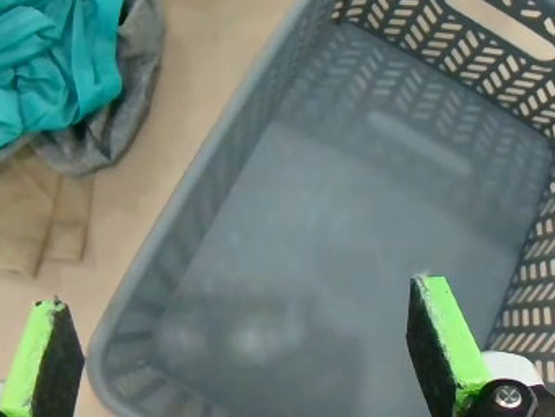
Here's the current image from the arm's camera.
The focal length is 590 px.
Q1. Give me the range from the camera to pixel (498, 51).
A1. 14.3in

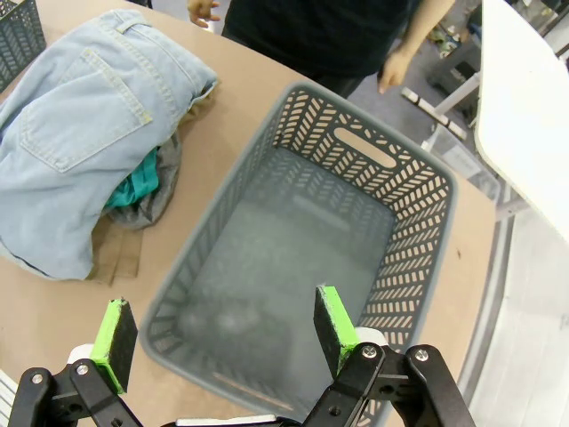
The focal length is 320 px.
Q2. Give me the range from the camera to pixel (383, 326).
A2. 12.8in

